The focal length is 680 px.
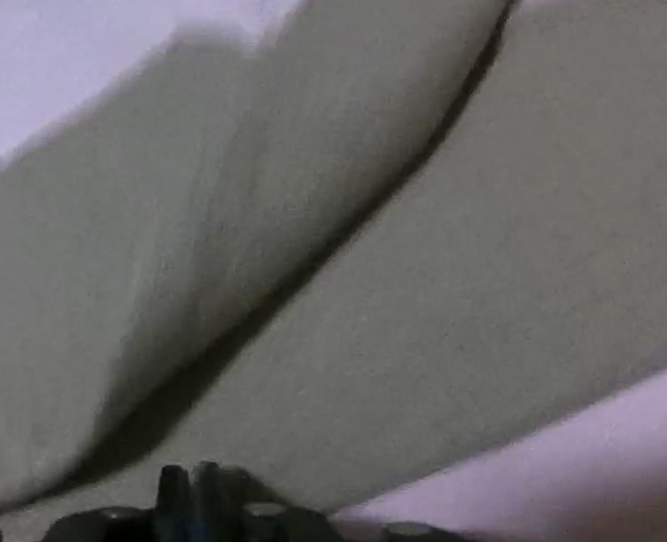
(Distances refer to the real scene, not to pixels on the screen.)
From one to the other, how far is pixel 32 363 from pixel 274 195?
0.10m

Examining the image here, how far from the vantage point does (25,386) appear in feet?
0.69

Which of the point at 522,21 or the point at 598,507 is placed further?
the point at 522,21

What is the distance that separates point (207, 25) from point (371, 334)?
0.833 feet

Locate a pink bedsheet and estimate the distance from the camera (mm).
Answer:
(28, 49), 470 mm

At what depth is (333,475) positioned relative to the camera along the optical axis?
162 millimetres

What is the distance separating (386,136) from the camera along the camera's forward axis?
0.780 feet

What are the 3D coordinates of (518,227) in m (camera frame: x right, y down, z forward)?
(0.056, -0.013, 0.199)

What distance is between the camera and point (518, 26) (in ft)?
0.89

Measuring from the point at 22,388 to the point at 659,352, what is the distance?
196mm

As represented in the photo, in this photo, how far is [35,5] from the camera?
1.842 feet

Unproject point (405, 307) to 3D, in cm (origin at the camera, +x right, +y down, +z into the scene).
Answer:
(2.0, 1.0, 19.1)

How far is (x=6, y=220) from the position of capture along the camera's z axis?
285 mm

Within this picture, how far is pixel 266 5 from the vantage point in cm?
36.0

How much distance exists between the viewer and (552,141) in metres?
0.22

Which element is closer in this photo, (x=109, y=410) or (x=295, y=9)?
(x=109, y=410)

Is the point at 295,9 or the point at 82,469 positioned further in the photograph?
the point at 295,9

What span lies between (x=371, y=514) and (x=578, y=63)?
18.3cm
